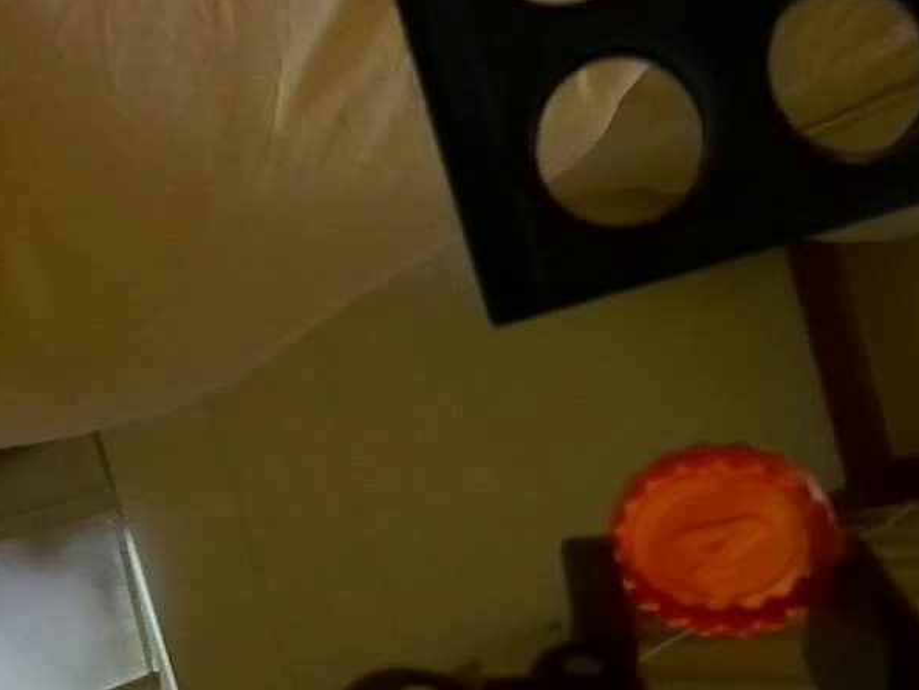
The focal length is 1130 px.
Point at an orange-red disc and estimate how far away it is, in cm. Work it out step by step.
Location: (729, 542)
Edges: (613, 540), (839, 540)
Span in the image = 839 - 613 = 226 px
Actual span ≈ 3.1 cm
Distance from the camera = focal length · actual span / span in the image = 1130 · 3.1 / 226 = 15.5 cm
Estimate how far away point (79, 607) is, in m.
1.26
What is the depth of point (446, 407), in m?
1.59
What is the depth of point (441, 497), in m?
1.57
